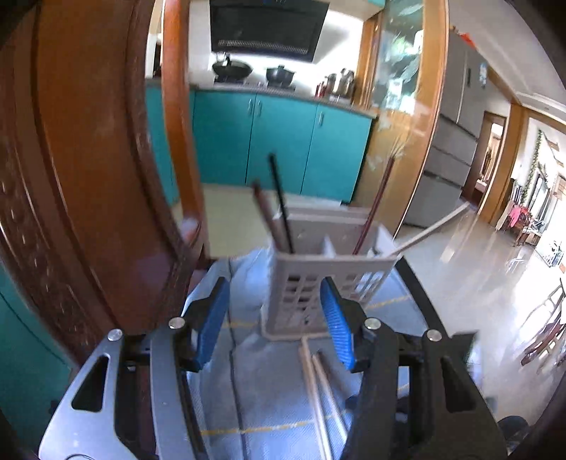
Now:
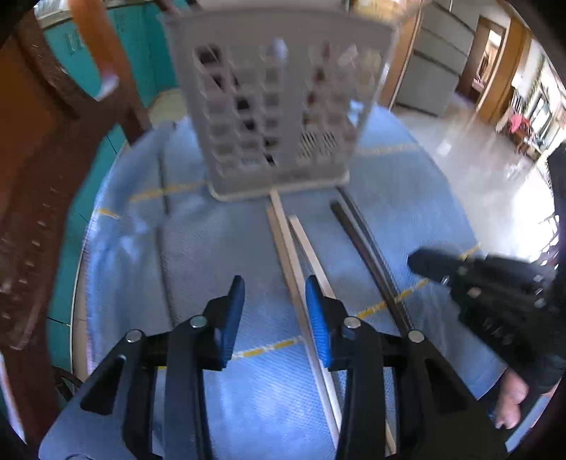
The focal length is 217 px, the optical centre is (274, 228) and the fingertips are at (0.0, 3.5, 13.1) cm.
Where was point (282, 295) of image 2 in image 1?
[303, 397]
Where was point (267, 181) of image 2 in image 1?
[300, 331]
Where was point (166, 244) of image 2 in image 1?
[235, 363]
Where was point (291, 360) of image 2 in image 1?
[306, 432]
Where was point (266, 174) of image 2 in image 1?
[301, 328]
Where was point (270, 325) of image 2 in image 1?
[296, 413]
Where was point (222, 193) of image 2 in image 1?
[271, 334]
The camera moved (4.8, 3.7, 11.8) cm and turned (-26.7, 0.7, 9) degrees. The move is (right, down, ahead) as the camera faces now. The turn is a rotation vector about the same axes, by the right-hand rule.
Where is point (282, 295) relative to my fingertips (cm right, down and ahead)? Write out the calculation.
In image 1: (303, 397)
Lens distortion: too large to triangulate
Depth by eye ≈ 14.0 cm
Right of the camera ≈ 0.6 cm
Down from the camera ≈ 4.5 cm
Offset = (right, down, depth) − fingertips = (0.6, 4.5, 14.0) − (0.0, 3.5, 13.1) = (0.6, 1.0, 0.9) cm
Is that point where the fingertips would close? maybe
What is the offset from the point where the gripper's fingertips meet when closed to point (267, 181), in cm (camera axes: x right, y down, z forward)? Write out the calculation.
In image 1: (300, 331)
Lens distortion: too large to triangulate
Depth by eye ≈ 16.8 cm
Right of the camera = (x − centre x) × depth / focal length = (267 − 274) × 16.8 / 217 = -0.5 cm
Down from the camera = (y − centre y) × depth / focal length = (181 − 228) × 16.8 / 217 = -3.6 cm
Offset = (right, down, depth) − fingertips = (-0.5, -3.6, 16.8) − (0.0, 3.5, 13.1) = (-0.5, -7.1, 3.7) cm
Is that point where the fingertips would close? no
